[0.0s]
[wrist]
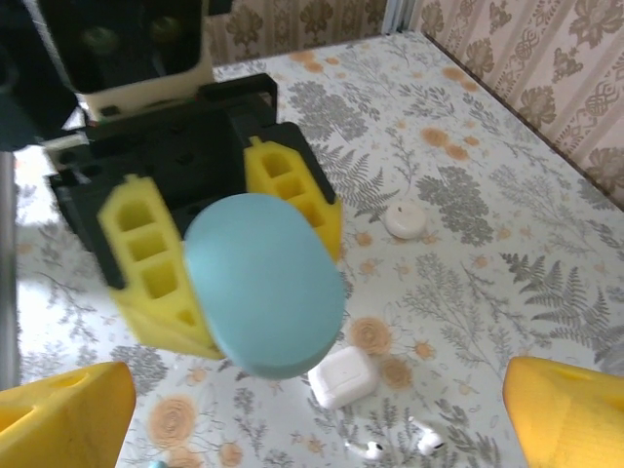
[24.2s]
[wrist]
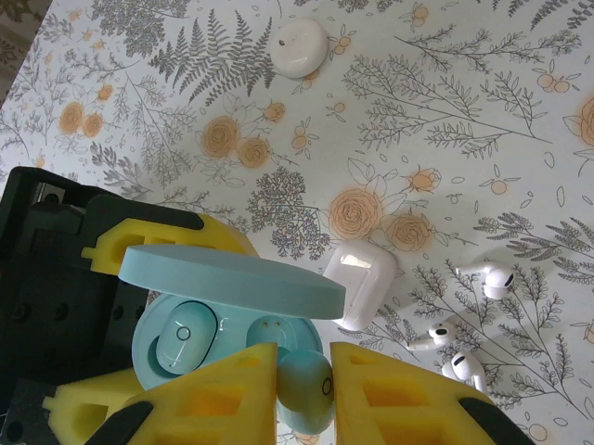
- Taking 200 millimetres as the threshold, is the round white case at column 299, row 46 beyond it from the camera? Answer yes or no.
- yes
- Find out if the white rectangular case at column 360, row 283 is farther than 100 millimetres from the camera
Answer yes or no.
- yes
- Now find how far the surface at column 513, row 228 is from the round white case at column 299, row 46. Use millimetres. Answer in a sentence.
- From the round white case at column 299, row 46 to the surface at column 513, row 228 it is 210 millimetres.
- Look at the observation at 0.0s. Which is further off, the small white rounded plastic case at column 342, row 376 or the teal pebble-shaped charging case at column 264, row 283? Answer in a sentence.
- Measured from the camera, the farther of the small white rounded plastic case at column 342, row 376 and the teal pebble-shaped charging case at column 264, row 283 is the small white rounded plastic case.
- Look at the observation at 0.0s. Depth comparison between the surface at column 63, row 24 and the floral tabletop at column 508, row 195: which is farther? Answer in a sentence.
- Comparing the floral tabletop at column 508, row 195 and the surface at column 63, row 24, the more distant object is the floral tabletop at column 508, row 195.
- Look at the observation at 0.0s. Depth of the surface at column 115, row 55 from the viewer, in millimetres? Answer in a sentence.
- The range from the camera to the surface at column 115, row 55 is 107 millimetres.
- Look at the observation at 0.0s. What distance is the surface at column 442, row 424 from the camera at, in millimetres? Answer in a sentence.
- The surface at column 442, row 424 sits 335 millimetres from the camera.
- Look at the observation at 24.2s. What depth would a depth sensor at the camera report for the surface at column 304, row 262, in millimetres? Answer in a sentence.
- Measured from the camera, the surface at column 304, row 262 is 281 millimetres away.
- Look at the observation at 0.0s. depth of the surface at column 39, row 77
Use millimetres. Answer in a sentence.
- Looking through the camera, the surface at column 39, row 77 is about 200 millimetres away.
